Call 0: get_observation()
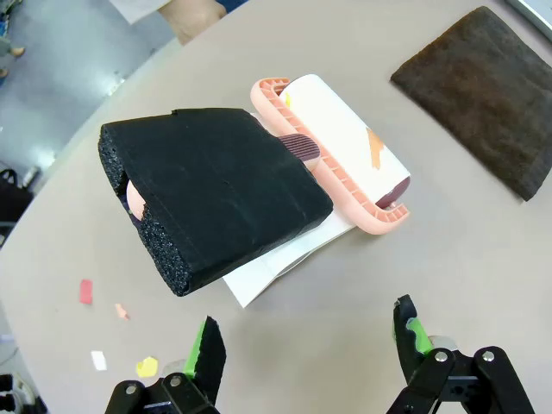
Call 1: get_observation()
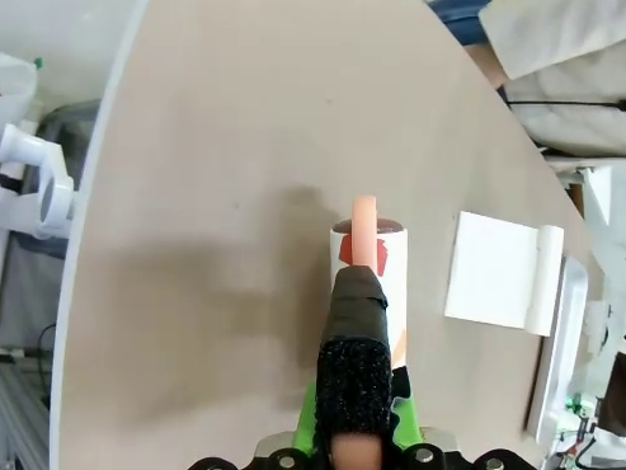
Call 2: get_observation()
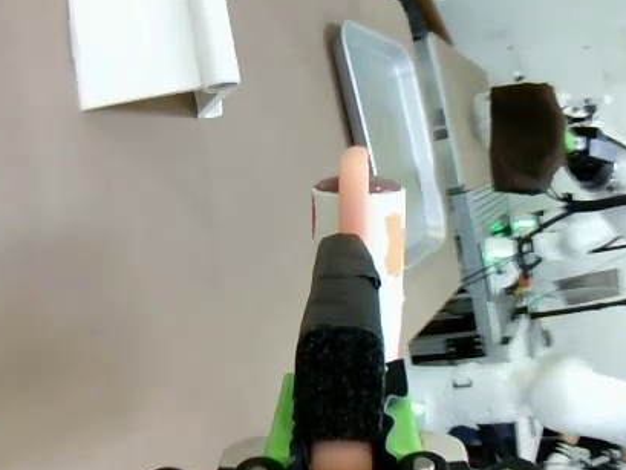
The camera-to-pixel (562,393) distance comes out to 81.1 centimeters.
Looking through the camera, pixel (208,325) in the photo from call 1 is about 22.5 centimeters away.
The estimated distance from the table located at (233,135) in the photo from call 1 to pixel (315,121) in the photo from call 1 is 6.4 centimeters.
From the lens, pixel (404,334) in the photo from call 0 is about 9.7 centimeters away.
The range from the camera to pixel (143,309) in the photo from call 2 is 38.1 centimeters.
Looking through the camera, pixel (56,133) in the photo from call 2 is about 33.3 centimeters away.
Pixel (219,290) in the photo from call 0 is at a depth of 24.9 centimeters.
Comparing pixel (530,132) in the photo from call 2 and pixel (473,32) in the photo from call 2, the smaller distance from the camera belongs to pixel (530,132) in the photo from call 2.
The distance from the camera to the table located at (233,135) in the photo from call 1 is 23.0 centimeters.
